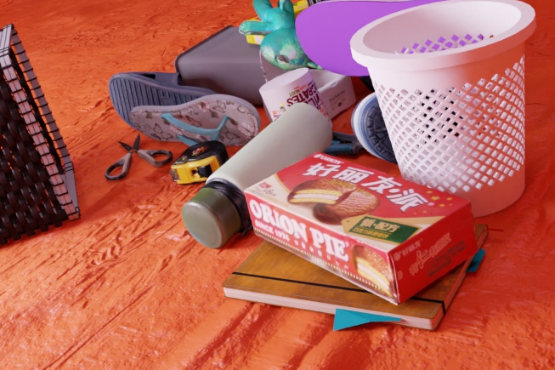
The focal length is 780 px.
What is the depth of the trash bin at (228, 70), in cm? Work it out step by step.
Edges: (178, 55), (266, 80)
Actual span across the view ~ 16.2 cm
Apparent span = sqrt((266 - 178)**2 + (80 - 55)**2) = 91 px
Distance = focal length * actual span / apparent span = 780 * 16.2 / 91 = 138.9 cm
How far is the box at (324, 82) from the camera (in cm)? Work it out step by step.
Edges: (265, 100), (356, 100)
Actual span across the view ~ 14.2 cm
Apparent span = 356 - 265 = 91 px
Distance = focal length * actual span / apparent span = 780 * 14.2 / 91 = 121.7 cm
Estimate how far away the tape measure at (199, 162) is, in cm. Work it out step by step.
Edges: (176, 183), (219, 141)
Actual span across the view ~ 8.4 cm
Apparent span = sqrt((219 - 176)**2 + (183 - 141)**2) = 60 px
Distance = focal length * actual span / apparent span = 780 * 8.4 / 60 = 109.2 cm
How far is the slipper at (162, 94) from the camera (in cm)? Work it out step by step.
Edges: (126, 123), (209, 89)
Actual span across the view ~ 14.9 cm
Apparent span = sqrt((209 - 126)**2 + (123 - 89)**2) = 90 px
Distance = focal length * actual span / apparent span = 780 * 14.9 / 90 = 129.1 cm
